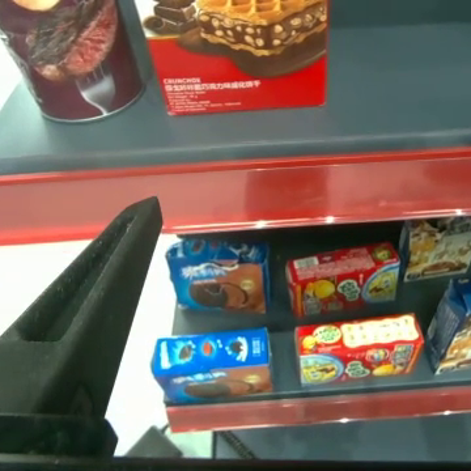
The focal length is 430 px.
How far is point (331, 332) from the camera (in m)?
0.418
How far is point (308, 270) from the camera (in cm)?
47.6
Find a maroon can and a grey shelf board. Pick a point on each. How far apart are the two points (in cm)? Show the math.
Maroon can: pixel (64, 34), depth: about 19.8 cm
Grey shelf board: pixel (440, 85), depth: about 24.2 cm
Gap in the image plane: about 18.9 cm
Depth gap = 24.2 - 19.8 = 4.4 cm
Distance = sqrt(gap in the image plane^2 + depth gap^2) = sqrt(18.9^2 + 4.4^2) = 19.4 cm
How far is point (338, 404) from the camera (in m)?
0.446
